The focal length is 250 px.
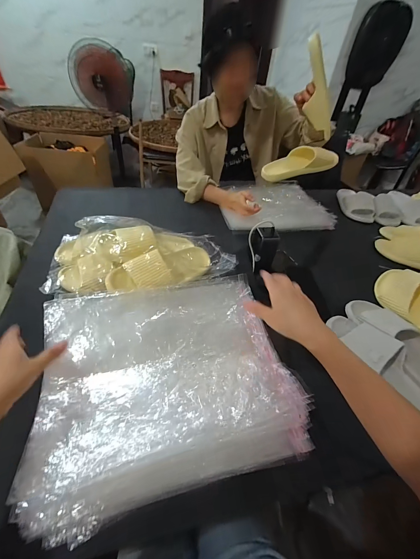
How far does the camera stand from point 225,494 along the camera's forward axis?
1.867 ft

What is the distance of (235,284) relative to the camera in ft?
1.767

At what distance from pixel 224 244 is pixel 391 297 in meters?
0.597

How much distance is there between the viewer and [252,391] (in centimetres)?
38.2

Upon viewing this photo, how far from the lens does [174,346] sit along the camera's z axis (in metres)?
0.450

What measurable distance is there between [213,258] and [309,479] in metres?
1.019

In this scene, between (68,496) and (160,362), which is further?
(160,362)

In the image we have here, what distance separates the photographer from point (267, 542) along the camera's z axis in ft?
1.581

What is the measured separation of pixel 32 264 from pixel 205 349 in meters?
0.520

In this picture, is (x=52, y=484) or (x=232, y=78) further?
(x=232, y=78)

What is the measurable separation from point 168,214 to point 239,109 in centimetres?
55.3

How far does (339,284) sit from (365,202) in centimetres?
54.1

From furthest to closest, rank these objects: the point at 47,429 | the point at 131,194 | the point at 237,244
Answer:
the point at 131,194 > the point at 237,244 > the point at 47,429

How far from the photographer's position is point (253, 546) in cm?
47.0

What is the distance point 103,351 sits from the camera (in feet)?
1.397

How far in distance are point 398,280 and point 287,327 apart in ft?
1.463

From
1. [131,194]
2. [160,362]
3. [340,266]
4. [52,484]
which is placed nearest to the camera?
[52,484]

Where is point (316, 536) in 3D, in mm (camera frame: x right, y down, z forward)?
(405, 981, 936)

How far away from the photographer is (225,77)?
90.4 centimetres

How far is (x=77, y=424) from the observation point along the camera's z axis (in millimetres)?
334

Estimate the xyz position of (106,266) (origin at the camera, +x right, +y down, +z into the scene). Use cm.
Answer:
(-23.7, -2.9, 56.0)

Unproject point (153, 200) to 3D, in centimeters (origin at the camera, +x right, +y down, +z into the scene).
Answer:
(-22.3, -31.0, 96.2)

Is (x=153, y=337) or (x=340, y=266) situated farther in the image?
(x=340, y=266)
